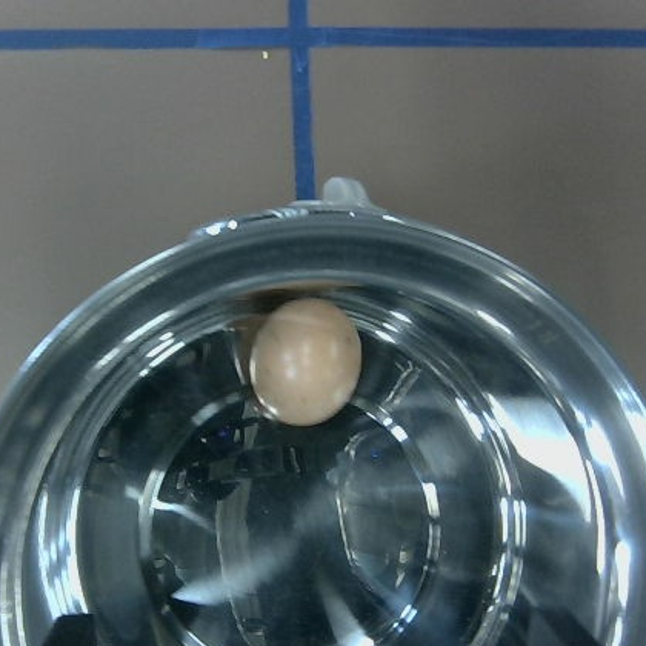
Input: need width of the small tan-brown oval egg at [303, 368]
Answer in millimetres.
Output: 46 millimetres
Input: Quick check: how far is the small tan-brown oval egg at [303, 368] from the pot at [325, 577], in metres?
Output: 0.102 metres
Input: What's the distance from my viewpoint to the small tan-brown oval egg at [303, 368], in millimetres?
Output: 280 millimetres
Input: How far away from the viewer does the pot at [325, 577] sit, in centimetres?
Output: 31.8 centimetres
